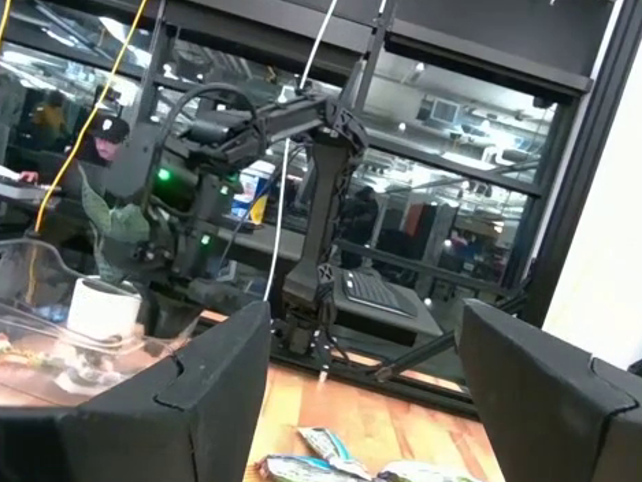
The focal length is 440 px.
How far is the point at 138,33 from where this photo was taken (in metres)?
3.397

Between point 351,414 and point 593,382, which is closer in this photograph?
point 593,382

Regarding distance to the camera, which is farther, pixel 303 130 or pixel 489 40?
pixel 489 40

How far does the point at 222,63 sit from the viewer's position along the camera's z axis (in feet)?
11.041

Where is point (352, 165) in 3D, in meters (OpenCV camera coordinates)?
(0.049, -0.120, 0.705)

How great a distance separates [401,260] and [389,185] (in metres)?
0.599

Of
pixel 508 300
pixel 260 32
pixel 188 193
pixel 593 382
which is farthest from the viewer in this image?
pixel 260 32

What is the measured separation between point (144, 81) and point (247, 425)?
3.785 metres

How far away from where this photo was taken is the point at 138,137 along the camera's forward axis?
17.74 inches

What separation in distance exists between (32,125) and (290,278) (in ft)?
12.007

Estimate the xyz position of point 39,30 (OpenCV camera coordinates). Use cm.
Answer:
(-224.0, -166.7, 345.3)

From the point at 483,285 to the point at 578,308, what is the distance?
2.832 metres

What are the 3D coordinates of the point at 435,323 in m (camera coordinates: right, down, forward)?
(0.301, 0.218, 1.168)

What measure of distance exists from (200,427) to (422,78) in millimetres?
3689

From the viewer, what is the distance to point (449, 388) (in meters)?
0.840

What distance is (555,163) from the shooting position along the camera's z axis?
340.1 centimetres

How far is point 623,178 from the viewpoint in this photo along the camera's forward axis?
2.670ft

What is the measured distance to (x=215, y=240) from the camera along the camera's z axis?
0.494m

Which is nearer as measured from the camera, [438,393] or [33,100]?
[438,393]

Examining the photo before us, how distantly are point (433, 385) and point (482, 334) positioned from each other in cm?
80.2

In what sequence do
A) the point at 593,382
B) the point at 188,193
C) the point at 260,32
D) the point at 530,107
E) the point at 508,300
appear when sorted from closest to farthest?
the point at 593,382
the point at 188,193
the point at 508,300
the point at 260,32
the point at 530,107

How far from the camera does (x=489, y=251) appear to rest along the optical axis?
3.511 m

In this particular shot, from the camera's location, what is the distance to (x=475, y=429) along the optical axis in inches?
28.74
